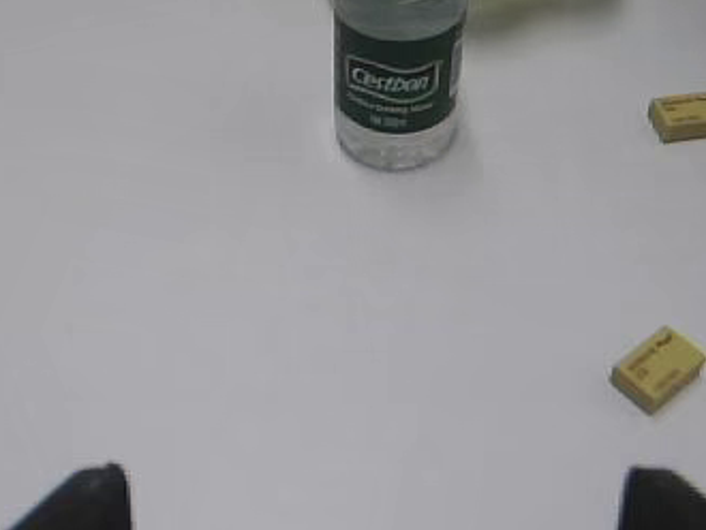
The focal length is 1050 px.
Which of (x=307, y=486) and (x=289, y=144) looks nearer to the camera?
(x=307, y=486)

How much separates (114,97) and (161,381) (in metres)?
0.181

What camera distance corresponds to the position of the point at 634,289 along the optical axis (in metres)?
0.438

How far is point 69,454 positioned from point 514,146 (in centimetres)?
24.9

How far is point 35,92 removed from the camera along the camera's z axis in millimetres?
524

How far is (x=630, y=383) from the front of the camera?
39.2cm

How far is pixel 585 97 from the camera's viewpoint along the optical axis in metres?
0.526

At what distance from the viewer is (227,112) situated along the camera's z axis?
51.7cm

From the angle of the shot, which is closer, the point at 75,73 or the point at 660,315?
the point at 660,315

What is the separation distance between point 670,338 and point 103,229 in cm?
24.2

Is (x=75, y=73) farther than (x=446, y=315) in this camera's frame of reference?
Yes

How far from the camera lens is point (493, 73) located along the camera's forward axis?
0.539 metres

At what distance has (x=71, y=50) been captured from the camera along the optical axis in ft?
1.803

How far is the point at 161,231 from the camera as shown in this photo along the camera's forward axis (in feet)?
1.509

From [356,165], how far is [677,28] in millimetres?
206

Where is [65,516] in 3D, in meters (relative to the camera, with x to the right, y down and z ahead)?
(-0.028, 0.025, 0.103)

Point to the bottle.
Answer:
(398, 41)

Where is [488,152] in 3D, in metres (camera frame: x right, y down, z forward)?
(0.064, -0.053, 0.496)
